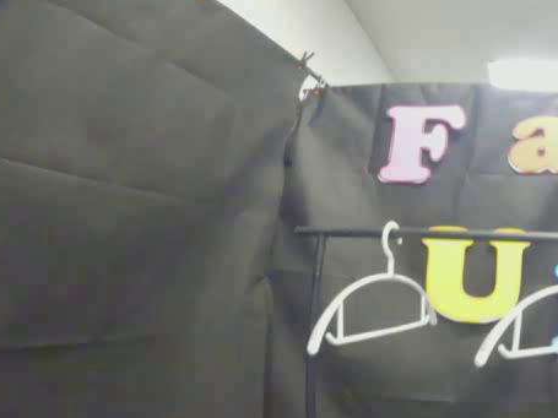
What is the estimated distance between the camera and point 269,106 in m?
1.389

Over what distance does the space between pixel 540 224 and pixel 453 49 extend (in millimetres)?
2177

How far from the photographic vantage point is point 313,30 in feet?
6.666

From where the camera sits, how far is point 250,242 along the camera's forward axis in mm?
1272

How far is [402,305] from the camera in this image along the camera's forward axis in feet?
3.478

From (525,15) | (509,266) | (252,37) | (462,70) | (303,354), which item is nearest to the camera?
(509,266)

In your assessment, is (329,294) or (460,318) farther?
(329,294)

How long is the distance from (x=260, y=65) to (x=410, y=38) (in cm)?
174.8

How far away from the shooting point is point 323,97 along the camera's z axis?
1.487 metres

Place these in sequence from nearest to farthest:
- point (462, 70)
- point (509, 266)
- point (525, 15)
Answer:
1. point (509, 266)
2. point (525, 15)
3. point (462, 70)

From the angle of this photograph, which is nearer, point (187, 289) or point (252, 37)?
point (187, 289)

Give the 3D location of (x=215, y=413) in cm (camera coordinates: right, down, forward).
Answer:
(-25.8, 63.4, 101.9)

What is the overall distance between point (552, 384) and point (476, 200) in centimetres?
67.3

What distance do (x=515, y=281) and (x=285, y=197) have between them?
81.6cm

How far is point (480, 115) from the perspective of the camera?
1150 millimetres

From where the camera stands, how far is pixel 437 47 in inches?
100.91

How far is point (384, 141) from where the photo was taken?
1286 millimetres

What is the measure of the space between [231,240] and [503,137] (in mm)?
936

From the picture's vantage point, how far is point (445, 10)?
2.144 m

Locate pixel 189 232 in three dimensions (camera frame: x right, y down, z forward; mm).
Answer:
(-262, 63, 1104)

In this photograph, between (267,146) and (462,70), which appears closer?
(267,146)

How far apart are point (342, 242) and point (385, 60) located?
2316mm

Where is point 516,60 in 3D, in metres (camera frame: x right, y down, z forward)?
(1.606, -1.359, 2.379)
